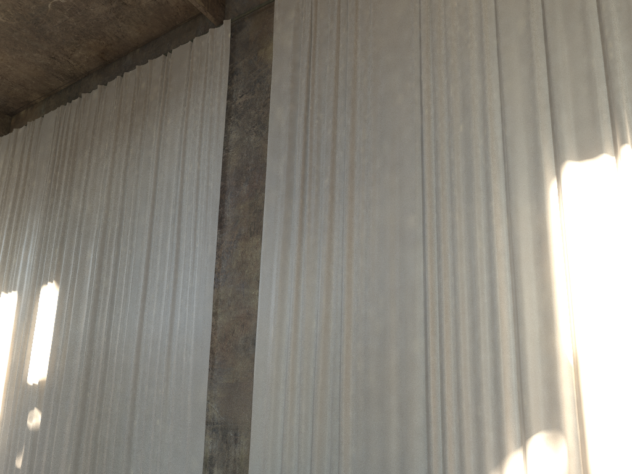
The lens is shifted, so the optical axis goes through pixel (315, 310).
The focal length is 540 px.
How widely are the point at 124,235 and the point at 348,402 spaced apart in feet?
18.6

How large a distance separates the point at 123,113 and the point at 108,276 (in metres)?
3.43

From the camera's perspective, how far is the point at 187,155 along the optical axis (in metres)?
9.49

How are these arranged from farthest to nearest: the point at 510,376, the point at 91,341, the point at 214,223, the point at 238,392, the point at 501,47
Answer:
the point at 91,341
the point at 214,223
the point at 238,392
the point at 501,47
the point at 510,376

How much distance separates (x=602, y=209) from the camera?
5619 mm

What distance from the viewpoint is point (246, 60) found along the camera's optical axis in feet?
30.9

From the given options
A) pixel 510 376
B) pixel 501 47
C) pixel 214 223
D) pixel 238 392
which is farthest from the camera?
pixel 214 223

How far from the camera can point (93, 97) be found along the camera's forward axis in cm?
1163

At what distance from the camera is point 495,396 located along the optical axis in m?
5.80

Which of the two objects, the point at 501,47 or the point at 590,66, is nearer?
the point at 590,66

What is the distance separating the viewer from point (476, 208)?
6.34 m

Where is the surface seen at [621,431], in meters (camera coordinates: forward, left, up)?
(5.10, -2.88, -1.14)

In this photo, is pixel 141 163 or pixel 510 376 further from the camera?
pixel 141 163

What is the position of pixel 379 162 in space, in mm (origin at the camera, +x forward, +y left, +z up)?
(7248, -854, 1982)

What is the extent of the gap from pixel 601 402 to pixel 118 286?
25.7 ft

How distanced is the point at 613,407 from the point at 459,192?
9.61 ft

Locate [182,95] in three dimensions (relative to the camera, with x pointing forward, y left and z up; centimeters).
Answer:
(993, 244, 394)

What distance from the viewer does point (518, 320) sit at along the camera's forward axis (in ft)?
19.1

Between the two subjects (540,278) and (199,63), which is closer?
(540,278)

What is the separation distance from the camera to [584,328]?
17.8 ft

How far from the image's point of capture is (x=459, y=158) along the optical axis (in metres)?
6.63

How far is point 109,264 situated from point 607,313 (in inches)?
324

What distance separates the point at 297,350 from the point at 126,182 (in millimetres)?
5405
